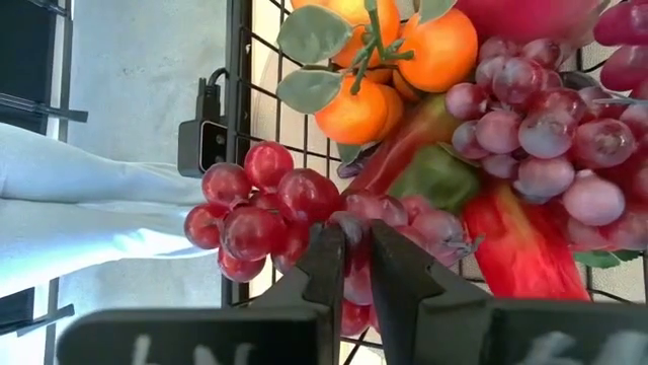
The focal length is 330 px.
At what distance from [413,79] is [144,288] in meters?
1.594

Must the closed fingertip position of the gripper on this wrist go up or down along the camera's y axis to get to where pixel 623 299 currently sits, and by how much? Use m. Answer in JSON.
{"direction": "down", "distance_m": 0.054}

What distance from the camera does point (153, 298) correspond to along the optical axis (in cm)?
140.6

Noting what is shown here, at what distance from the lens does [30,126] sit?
1.507 metres

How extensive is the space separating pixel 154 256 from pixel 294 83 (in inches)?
32.05

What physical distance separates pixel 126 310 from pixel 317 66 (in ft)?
0.548

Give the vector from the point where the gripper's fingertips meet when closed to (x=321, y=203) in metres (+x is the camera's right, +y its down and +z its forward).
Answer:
(-0.011, -0.011, 0.006)

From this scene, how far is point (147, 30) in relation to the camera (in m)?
1.527

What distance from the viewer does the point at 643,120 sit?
4.47 inches

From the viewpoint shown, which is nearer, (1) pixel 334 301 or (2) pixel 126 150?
(1) pixel 334 301

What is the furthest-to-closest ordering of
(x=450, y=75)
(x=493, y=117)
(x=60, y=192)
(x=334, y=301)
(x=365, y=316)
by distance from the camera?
(x=60, y=192), (x=450, y=75), (x=493, y=117), (x=365, y=316), (x=334, y=301)

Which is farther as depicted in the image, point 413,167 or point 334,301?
point 413,167

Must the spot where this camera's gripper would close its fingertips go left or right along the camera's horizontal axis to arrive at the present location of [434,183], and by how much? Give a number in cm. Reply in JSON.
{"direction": "right", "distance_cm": 4.8}

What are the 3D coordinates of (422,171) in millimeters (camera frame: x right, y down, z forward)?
(54, -5, 177)

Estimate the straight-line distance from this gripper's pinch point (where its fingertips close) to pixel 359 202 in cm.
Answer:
1.5

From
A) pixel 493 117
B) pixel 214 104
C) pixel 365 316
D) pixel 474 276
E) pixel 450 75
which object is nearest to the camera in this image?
pixel 365 316

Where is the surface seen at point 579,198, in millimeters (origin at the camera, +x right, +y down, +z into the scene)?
(96, 6, 120)

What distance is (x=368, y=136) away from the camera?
0.191 meters

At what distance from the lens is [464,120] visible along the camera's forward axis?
0.156m

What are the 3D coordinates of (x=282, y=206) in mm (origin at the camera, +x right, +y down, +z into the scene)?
(-14, 9, 117)

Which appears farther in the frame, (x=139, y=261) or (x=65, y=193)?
(x=139, y=261)

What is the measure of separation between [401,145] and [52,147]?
2.423 feet

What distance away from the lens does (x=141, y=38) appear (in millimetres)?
1537

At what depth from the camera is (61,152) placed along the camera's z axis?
26.03 inches

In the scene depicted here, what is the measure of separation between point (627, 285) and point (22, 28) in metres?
2.197

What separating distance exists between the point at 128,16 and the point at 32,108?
0.615m

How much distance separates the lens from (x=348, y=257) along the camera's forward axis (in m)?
0.098
